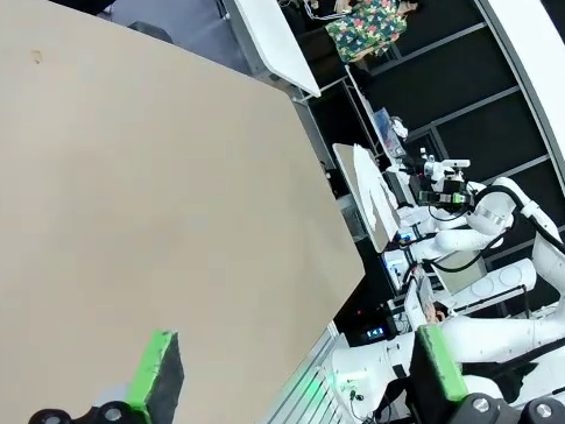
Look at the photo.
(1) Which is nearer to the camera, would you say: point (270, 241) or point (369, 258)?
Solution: Point (270, 241)
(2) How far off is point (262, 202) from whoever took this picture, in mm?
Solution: 783 mm
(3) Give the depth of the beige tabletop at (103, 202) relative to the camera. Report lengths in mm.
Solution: 423 mm
